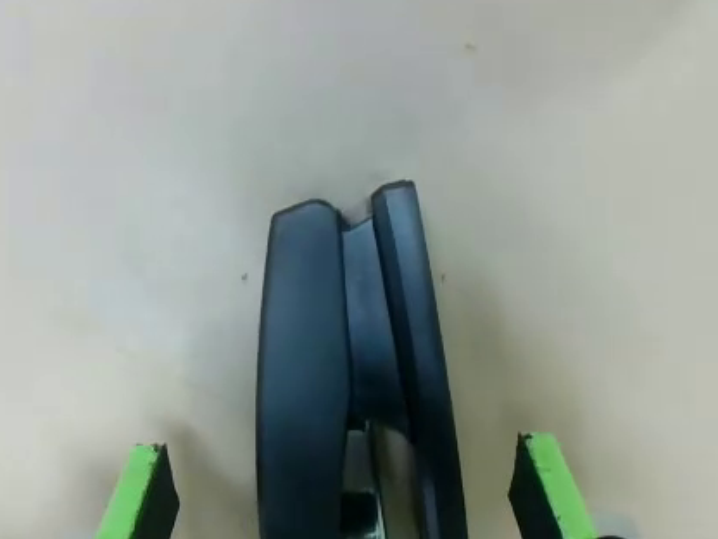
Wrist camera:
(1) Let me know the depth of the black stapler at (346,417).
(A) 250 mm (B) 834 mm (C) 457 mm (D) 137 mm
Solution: D
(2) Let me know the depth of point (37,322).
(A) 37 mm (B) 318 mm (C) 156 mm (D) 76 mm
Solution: C
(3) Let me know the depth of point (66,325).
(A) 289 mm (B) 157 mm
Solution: B
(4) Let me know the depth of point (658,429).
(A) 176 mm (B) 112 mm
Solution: A
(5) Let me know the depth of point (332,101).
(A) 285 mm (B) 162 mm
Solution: B
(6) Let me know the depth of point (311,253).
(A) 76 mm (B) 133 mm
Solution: B
